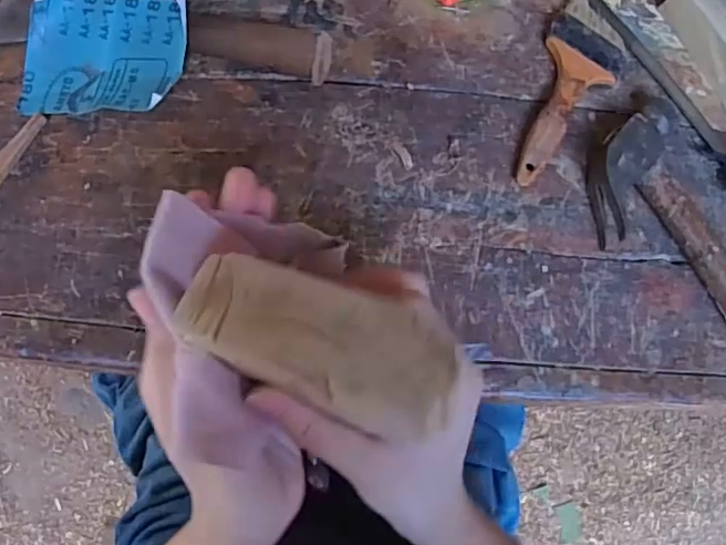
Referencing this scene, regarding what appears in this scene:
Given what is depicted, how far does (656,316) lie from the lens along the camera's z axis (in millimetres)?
421

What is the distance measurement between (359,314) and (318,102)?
22.8 centimetres

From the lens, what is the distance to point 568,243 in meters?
0.425

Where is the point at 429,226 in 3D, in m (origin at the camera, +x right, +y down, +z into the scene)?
(0.041, -0.028, 0.413)

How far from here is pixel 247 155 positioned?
0.406 metres

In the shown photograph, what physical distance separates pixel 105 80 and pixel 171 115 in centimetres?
4.8

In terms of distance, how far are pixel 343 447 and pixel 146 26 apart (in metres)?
0.290

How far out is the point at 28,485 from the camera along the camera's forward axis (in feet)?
3.626

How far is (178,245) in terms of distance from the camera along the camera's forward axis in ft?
0.901

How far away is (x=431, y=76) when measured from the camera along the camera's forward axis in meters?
0.448

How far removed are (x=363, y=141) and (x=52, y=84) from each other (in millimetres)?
206

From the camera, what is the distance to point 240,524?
0.277m

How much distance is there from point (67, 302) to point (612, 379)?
33.5 centimetres

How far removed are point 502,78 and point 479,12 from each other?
5.8 cm

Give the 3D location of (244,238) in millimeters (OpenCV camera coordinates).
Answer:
(-51, -15, 288)

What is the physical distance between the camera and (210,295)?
246mm

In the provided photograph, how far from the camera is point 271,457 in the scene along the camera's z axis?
281 millimetres

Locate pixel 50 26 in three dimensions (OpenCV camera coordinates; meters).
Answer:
(-0.197, -0.164, 0.387)
